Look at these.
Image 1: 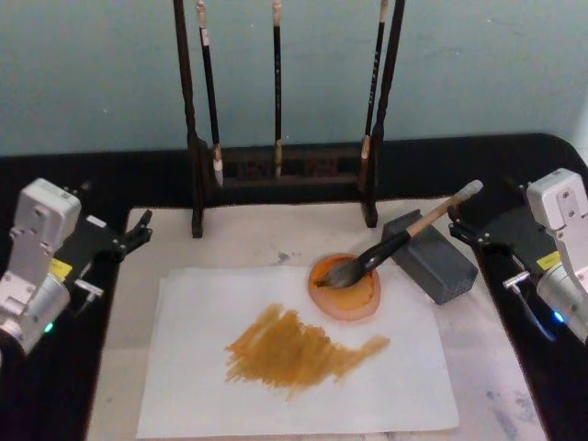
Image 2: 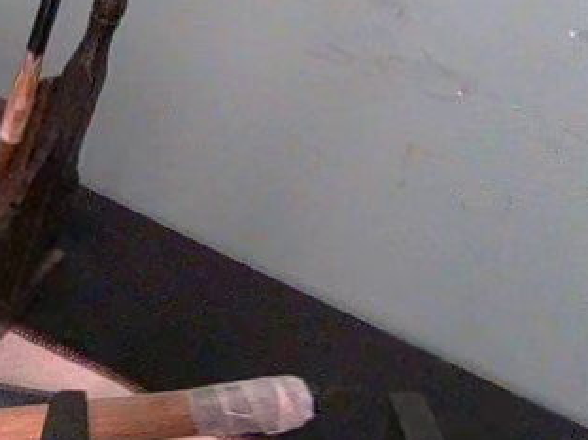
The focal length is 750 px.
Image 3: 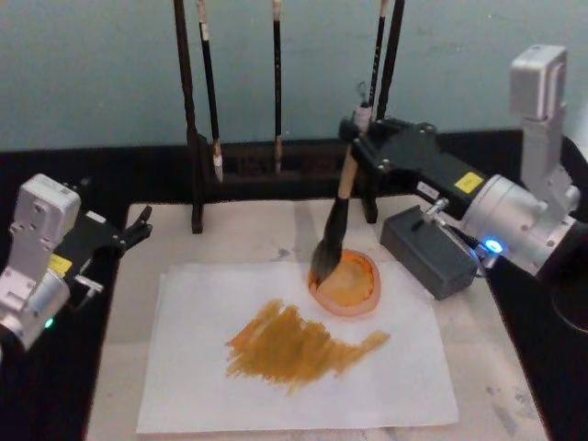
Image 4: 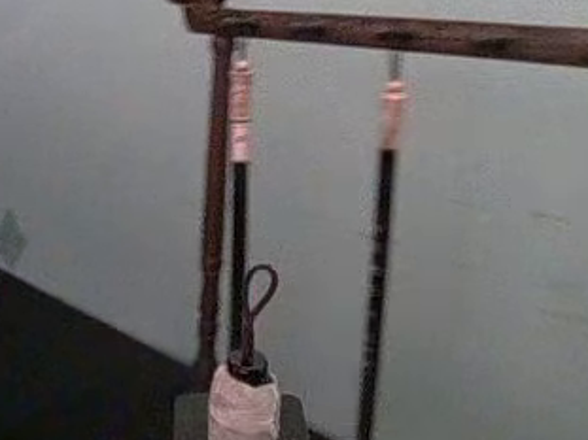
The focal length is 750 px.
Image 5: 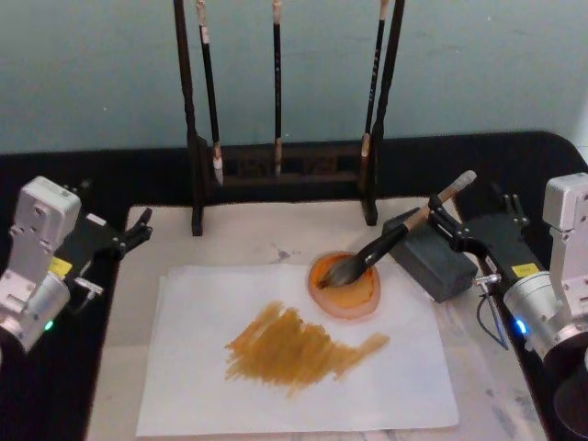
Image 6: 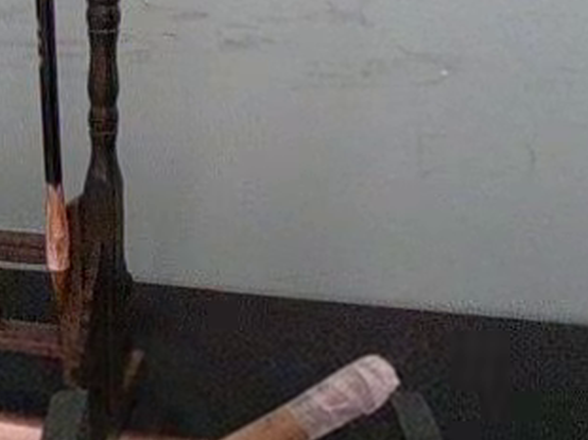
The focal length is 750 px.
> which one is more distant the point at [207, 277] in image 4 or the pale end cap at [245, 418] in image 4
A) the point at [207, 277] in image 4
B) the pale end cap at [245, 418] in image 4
A
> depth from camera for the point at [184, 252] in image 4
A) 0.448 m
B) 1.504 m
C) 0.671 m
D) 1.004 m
C
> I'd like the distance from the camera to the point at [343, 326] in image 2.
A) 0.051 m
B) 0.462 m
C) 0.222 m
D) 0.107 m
B
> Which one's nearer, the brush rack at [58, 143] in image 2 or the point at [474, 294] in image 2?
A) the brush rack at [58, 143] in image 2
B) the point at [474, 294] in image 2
A
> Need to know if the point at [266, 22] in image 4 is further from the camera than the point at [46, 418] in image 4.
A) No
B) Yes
A
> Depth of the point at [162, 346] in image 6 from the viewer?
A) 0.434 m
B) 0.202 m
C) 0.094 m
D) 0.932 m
A
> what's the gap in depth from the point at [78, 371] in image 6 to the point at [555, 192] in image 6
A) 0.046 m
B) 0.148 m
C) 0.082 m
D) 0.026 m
B
